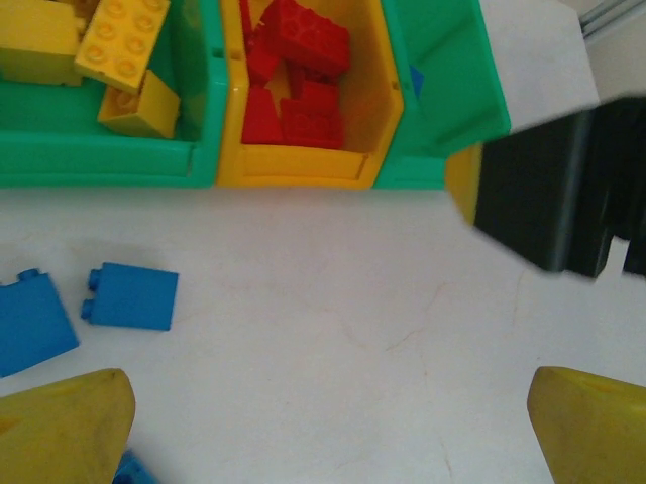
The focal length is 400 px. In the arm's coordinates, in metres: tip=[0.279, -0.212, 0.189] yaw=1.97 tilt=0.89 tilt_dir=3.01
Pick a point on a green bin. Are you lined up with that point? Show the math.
Green bin: at (55, 143)
Where the gripper would land if lowered vertically: (178, 372)
Error right in the picture ≈ -0.076 m
Error up in the picture ≈ 0.109 m
Picture right, in the arm's axes = (cos(yaw), sin(yaw)) = (cos(1.97), sin(1.97)) = (-0.389, 0.921)
Picture up, in the arm's axes = (-sin(yaw), cos(yaw)) = (-0.921, -0.389)
Move = error right × picture right + error up × picture up = -0.076 × (-0.389, 0.921) + 0.109 × (-0.921, -0.389) = (-0.071, -0.112) m
New position = tip + move = (0.279, -0.212) + (-0.071, -0.112) = (0.208, -0.324) m
Distance to move = √((-0.071)² + (-0.112)²) = 0.133 m
Lined up (within 0.02 m)? 0.133 ≥ 0.02, so no
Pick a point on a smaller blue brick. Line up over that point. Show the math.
Smaller blue brick: at (133, 296)
Where the gripper would land if lowered vertically: (178, 372)
Error right in the picture ≈ -0.031 m
Error up in the picture ≈ 0.039 m
Picture right, in the arm's axes = (cos(yaw), sin(yaw)) = (cos(1.97), sin(1.97)) = (-0.389, 0.921)
Picture up, in the arm's axes = (-sin(yaw), cos(yaw)) = (-0.921, -0.389)
Move = error right × picture right + error up × picture up = -0.031 × (-0.389, 0.921) + 0.039 × (-0.921, -0.389) = (-0.024, -0.044) m
New position = tip + move = (0.279, -0.212) + (-0.024, -0.044) = (0.255, -0.256) m
Distance to move = √((-0.024)² + (-0.044)²) = 0.050 m
Lined up already (within 0.02 m)? 0.050 ≥ 0.02, so no
